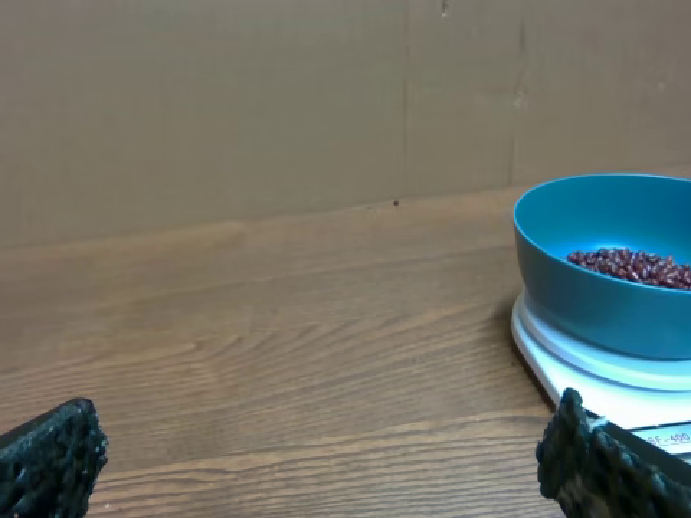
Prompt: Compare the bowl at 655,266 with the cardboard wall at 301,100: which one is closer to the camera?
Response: the bowl

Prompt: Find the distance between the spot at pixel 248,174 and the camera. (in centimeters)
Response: 58.8 centimeters

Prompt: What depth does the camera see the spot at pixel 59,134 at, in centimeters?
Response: 53.2 centimeters

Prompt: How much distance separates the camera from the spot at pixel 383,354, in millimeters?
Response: 364 millimeters

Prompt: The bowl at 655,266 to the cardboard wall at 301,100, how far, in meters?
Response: 0.400 meters

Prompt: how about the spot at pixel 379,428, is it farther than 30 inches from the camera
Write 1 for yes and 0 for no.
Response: 0

